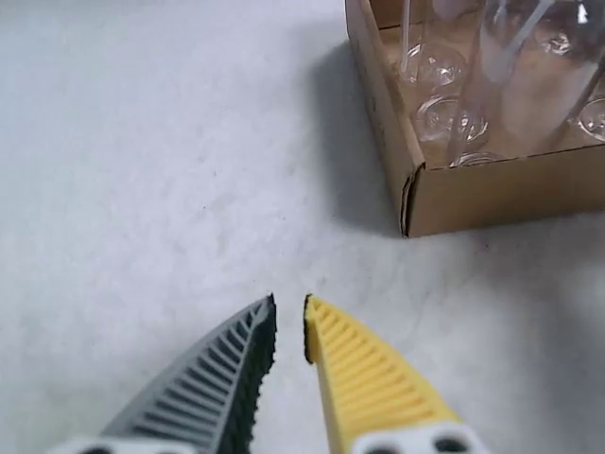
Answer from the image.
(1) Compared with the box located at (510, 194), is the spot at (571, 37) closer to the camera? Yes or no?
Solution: no
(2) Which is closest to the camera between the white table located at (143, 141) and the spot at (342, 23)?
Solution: white table located at (143, 141)
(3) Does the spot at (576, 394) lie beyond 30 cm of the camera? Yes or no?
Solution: no
